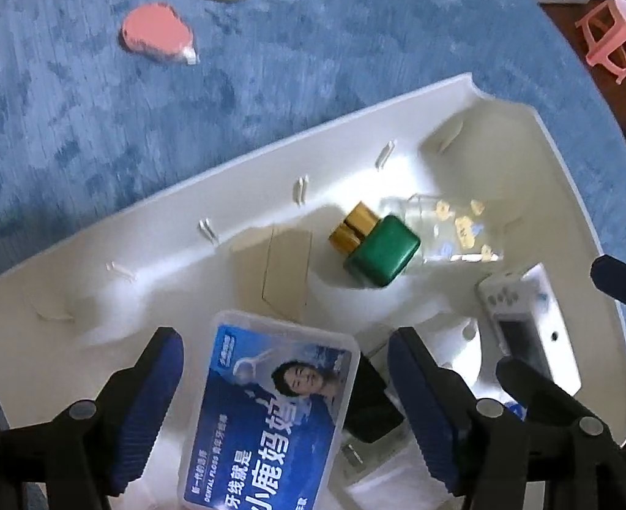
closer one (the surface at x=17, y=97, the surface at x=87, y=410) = The surface at x=87, y=410
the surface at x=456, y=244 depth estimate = 216 millimetres
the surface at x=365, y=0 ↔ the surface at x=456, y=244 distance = 226 millimetres
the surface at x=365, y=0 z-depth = 273 millimetres
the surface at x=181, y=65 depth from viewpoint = 246 millimetres
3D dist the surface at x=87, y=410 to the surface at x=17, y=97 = 306 millimetres
